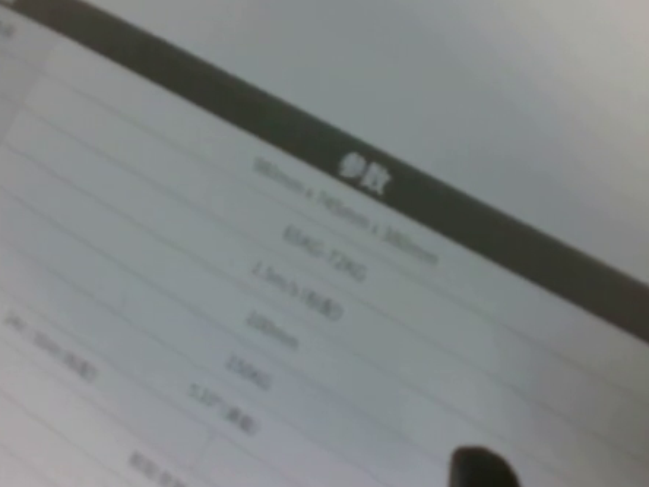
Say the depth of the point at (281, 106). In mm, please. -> roughly 176 mm
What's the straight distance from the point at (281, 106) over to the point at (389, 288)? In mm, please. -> roughly 43 mm
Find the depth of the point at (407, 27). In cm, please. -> roughly 17.1 cm
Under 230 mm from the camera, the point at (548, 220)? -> yep
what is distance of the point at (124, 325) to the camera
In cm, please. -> roughly 17.8 cm
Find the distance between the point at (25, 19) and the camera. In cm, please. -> roughly 20.1 cm
